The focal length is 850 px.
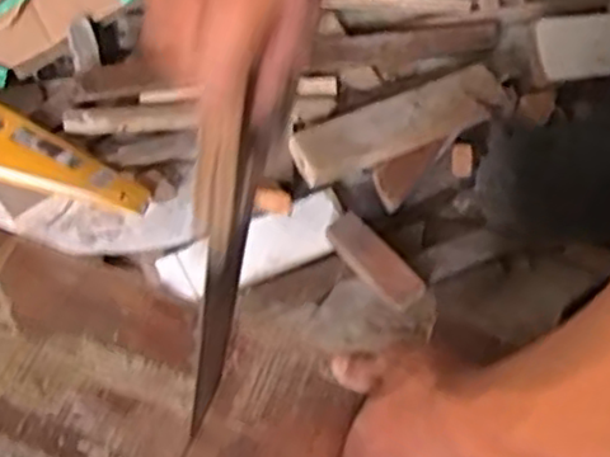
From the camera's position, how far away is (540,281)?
791 millimetres

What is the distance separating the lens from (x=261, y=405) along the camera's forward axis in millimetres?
474

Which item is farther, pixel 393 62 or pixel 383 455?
pixel 393 62

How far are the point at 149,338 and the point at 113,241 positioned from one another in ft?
0.994

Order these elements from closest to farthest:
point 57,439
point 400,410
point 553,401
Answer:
1. point 553,401
2. point 400,410
3. point 57,439

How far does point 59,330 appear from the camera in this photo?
1.611 ft

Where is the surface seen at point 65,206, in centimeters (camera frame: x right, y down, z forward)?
(-22.6, -2.1, 79.2)

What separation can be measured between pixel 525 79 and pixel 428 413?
0.579m

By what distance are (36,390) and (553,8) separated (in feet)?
2.375

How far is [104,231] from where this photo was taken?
2.576 ft

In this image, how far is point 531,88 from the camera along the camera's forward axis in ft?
2.872

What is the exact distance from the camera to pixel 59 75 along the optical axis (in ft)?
2.925

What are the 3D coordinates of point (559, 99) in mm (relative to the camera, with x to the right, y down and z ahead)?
(262, -133, 878)

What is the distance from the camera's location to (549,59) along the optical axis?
0.861 meters

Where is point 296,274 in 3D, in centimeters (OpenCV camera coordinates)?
(-0.8, 4.2, 77.2)

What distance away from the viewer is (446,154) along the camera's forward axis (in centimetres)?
85.6

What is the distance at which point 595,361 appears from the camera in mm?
251

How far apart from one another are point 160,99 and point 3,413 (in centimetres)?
44.1

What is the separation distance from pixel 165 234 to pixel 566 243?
1.216 feet

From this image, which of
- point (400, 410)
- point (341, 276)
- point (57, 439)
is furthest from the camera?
point (341, 276)

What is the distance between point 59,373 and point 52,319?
0.116 feet

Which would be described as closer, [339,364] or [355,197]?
[339,364]

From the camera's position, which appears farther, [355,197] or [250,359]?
[355,197]
